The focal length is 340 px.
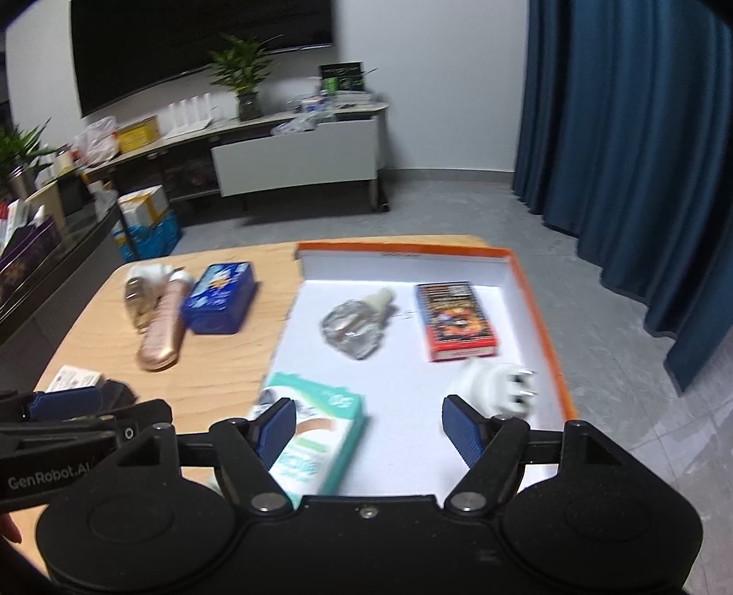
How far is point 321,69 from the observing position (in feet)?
3.684

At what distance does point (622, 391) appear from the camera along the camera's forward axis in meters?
0.635

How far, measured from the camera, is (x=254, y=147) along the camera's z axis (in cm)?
101.7

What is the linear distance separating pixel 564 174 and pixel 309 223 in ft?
3.321

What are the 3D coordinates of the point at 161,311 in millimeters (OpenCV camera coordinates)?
(-215, -10, 304)

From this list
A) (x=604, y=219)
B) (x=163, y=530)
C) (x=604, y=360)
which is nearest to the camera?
(x=163, y=530)

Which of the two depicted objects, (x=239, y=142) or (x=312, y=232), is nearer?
(x=239, y=142)

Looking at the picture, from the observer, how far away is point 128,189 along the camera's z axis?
1.122 meters

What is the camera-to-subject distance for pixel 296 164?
1083mm

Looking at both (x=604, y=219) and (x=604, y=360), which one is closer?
(x=604, y=360)

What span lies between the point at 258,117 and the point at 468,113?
941 mm

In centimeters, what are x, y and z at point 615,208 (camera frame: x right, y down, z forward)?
(80.5, -36.9, 85.8)

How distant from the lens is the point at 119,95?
102.2 centimetres

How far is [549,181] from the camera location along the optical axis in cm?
120.2

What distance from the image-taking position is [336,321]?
11.06 inches

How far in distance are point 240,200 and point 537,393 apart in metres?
1.613

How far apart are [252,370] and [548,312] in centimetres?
82.8

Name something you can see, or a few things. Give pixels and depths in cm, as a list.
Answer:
- orange-rimmed tray (537, 322): 24.3 cm
